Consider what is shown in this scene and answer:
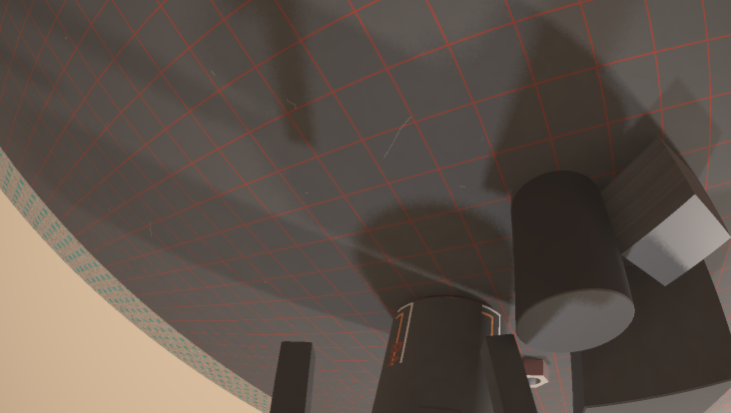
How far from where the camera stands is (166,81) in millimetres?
149

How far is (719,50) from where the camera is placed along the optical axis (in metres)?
0.080

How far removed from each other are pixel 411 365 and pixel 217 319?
219mm

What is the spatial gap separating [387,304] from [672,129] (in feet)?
0.603

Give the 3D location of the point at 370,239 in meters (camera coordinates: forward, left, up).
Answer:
(0.188, -0.003, -0.017)

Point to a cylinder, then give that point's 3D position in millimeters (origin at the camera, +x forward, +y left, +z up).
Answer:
[566,265], at (102, -62, -18)

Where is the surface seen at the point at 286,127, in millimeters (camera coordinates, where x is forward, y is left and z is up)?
(153, 34, 34)

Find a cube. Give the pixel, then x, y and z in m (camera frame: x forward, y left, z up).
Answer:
(662,214), at (0.097, -0.100, -0.003)

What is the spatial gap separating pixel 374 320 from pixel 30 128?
0.306 metres

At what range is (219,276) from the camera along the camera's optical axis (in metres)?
0.258

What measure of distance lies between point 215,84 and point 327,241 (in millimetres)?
99

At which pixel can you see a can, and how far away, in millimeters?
[436, 374], 166 millimeters

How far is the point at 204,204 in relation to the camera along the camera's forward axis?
20.3 cm

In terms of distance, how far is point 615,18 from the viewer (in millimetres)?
90

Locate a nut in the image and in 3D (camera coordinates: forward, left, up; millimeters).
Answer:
(536,371), at (231, -124, -121)

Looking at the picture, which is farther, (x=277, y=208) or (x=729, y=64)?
(x=277, y=208)

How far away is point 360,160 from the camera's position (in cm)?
15.5

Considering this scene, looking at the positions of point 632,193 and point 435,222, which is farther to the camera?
point 435,222

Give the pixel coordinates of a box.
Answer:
(657, 357)

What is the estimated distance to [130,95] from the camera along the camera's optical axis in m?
0.159

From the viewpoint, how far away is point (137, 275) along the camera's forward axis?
0.309m
